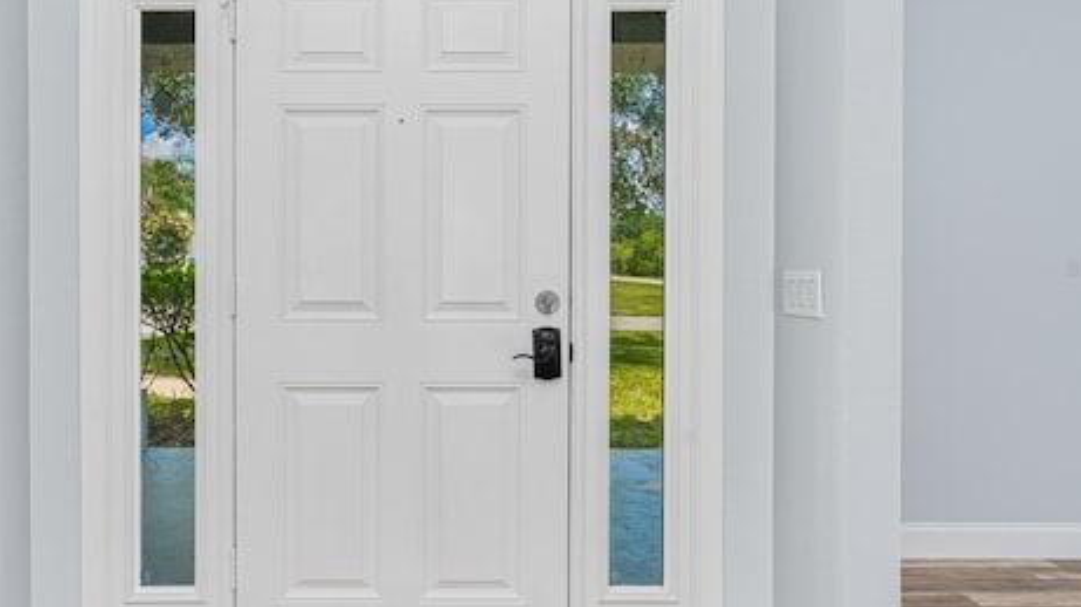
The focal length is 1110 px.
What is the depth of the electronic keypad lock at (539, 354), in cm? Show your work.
Edges: (538, 326), (538, 380)
Real size ≈ 14.2 cm
Apparent size = 380 − 326 = 54 px
Distance = focal length × real size / apparent size = 1110 × 14.2 / 54 = 291.9 cm
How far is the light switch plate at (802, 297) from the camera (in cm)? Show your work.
Edges: (802, 269), (802, 318)
Real size ≈ 11.8 cm
Apparent size = 318 − 269 = 49 px
Distance = focal length × real size / apparent size = 1110 × 11.8 / 49 = 267.3 cm
